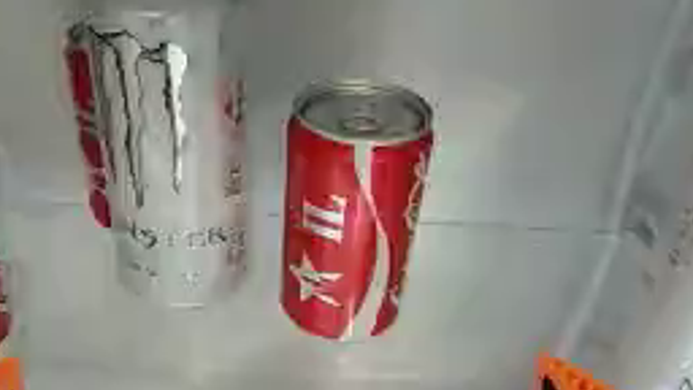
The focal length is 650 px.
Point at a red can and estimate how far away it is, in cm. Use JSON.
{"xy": [358, 131], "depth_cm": 23.9}
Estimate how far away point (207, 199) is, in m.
0.269
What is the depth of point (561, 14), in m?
0.316
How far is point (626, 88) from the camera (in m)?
0.336
